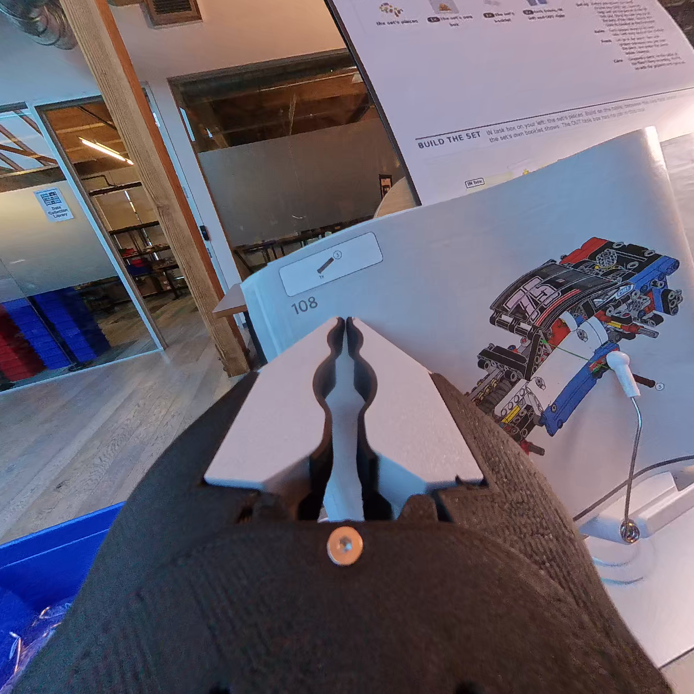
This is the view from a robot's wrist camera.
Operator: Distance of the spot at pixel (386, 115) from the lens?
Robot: Approximately 16.9 cm.
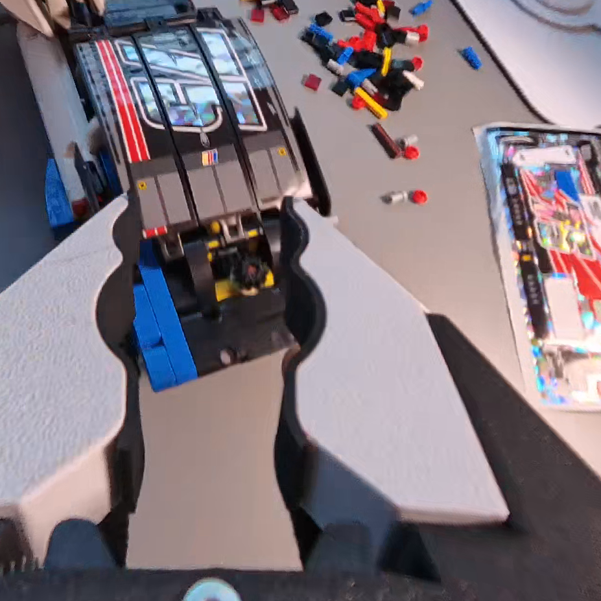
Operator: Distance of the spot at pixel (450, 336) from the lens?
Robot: Approximately 9.4 cm.
